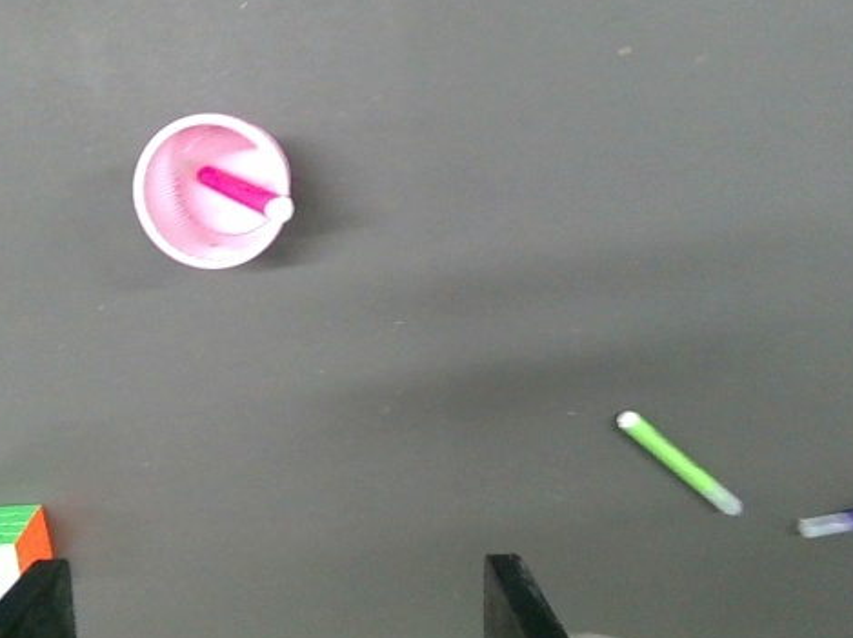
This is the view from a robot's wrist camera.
* **L/R of the pink marker seen at (x=240, y=191) w.r.t. gripper:** left
* **the pink marker seen at (x=240, y=191) along-axis distance ahead of gripper (inches):** 12.2
* **the pink marker seen at (x=240, y=191) vertical offset from gripper line, tool frame (inches; positive means down):** -5.1
